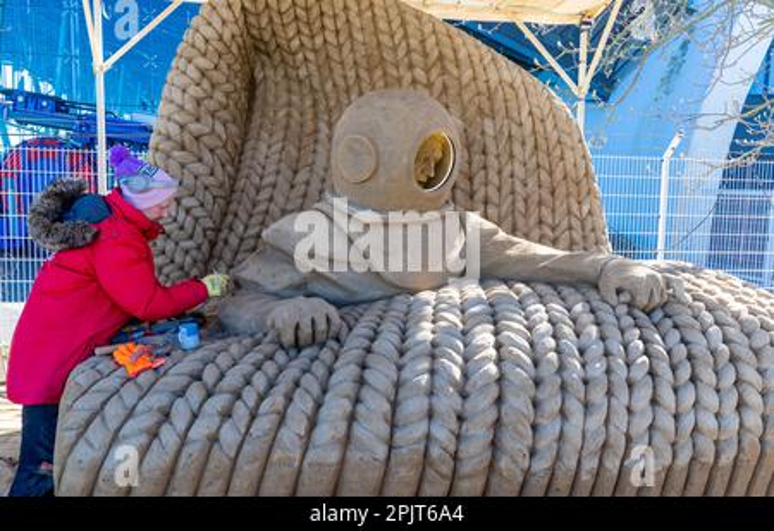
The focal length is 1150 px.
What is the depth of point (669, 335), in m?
4.274
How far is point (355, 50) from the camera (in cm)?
589.0
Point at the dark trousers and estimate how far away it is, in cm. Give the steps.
Location: (36, 452)
Edge pixels: (30, 495), (42, 406)
Size in the image = sqrt((42 - 30)^2 + (495 - 406)^2) = 90 px
Physical size: about 37.0 cm
Depth = focal length * physical size / size in the image = 1150 * 37.0 / 90 = 472.8 cm
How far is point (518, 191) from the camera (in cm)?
576.9
